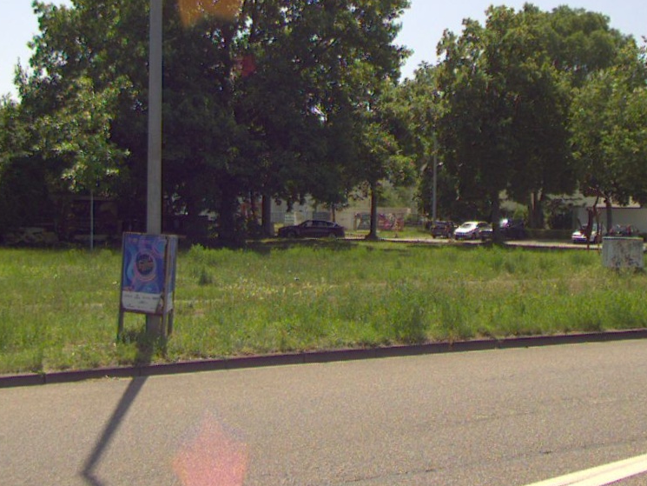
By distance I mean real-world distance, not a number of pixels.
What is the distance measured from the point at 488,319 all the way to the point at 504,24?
39.4m

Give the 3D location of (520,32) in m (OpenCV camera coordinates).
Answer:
(11.11, -11.49, 49.39)

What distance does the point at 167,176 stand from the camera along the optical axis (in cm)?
4255

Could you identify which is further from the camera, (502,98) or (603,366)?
(502,98)

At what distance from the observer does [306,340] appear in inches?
397

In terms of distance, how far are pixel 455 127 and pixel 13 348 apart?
43.8m

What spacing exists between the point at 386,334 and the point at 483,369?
1.82 meters

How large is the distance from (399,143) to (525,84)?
26.3ft

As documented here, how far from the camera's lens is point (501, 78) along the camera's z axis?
50530 millimetres

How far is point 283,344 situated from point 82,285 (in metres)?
6.91

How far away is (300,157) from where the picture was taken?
3935cm

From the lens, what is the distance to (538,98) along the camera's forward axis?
49.5 m

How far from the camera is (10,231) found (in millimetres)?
43630

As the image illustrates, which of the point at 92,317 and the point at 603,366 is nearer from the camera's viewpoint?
the point at 603,366

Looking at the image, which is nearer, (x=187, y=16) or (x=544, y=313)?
(x=544, y=313)

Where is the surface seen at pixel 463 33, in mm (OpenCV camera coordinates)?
(7913, -11521, 49452)

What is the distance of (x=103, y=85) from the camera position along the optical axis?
118 ft

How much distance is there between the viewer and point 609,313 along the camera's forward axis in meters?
13.3

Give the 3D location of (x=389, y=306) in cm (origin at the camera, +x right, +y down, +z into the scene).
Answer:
(82, 78, 1119)

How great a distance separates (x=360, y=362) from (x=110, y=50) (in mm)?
33812

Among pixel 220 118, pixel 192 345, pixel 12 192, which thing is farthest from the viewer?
pixel 12 192

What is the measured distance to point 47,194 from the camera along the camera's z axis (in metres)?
47.2

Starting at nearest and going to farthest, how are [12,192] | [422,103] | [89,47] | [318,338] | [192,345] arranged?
1. [192,345]
2. [318,338]
3. [12,192]
4. [89,47]
5. [422,103]
